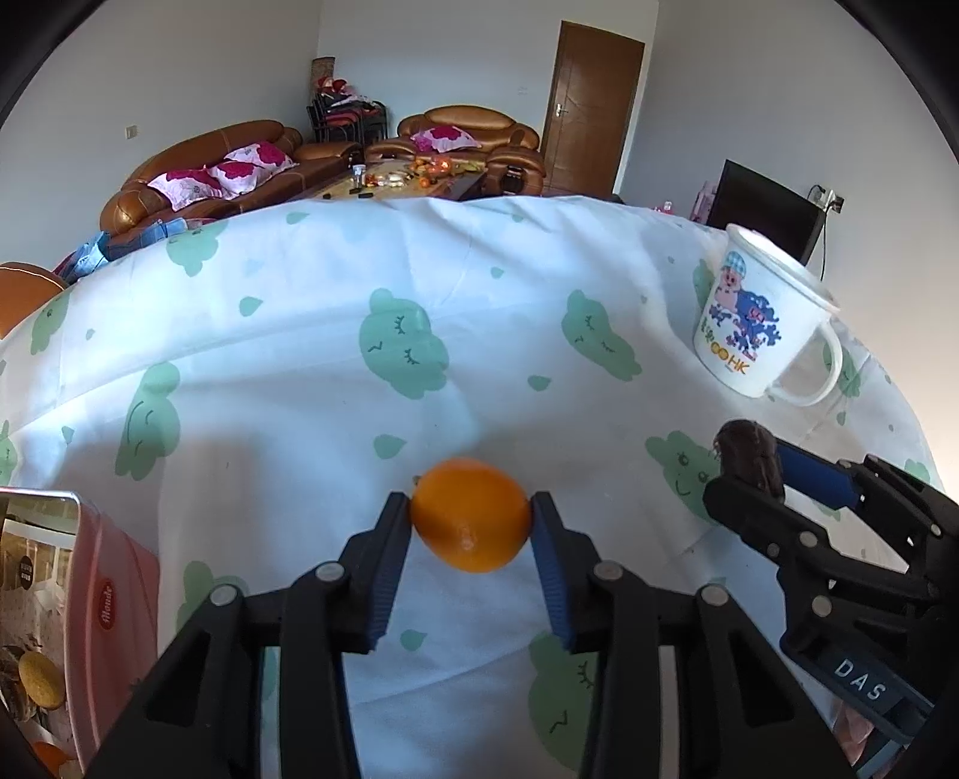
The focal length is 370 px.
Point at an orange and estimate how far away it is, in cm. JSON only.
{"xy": [467, 509], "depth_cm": 10.4}
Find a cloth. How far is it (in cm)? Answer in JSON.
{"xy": [241, 385], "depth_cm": 15.6}
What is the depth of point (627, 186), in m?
3.135
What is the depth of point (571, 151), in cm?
311.4
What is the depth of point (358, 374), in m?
0.174
